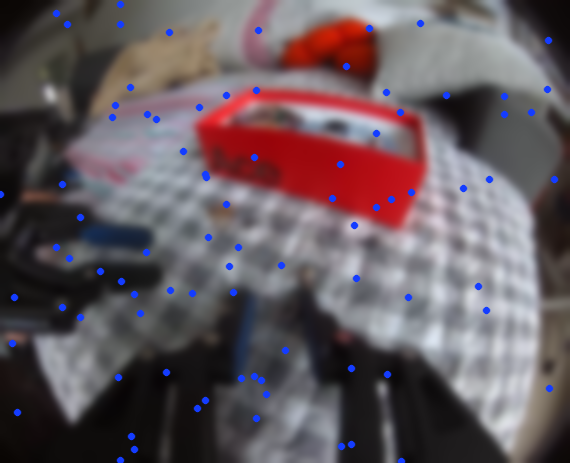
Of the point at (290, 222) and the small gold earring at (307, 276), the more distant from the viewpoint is the point at (290, 222).
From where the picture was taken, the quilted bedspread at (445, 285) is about 115 millimeters away.
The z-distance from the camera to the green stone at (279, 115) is 175 millimeters.
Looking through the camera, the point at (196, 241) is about 154 millimeters away.
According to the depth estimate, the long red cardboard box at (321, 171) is 143 millimeters from the camera.
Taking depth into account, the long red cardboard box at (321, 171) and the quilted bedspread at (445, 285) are 119 millimeters apart.
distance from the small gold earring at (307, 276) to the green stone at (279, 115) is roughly 143 millimeters
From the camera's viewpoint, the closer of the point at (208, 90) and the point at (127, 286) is the point at (127, 286).
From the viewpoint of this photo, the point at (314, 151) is 132 millimeters away.
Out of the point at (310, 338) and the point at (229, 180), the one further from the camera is the point at (229, 180).
